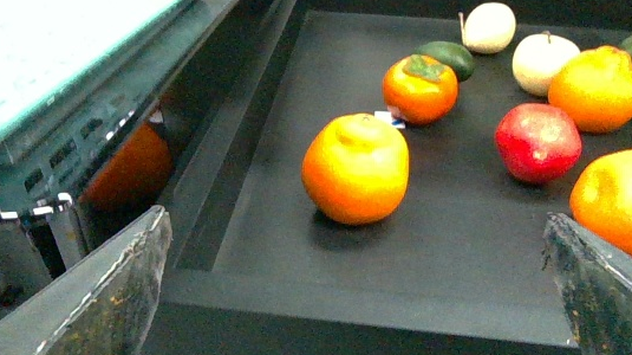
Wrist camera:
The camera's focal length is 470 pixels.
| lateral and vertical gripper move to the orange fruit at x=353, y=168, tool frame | right: 2.3 centimetres, down: 15.4 centimetres |
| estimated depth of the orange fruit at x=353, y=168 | 38.8 centimetres |
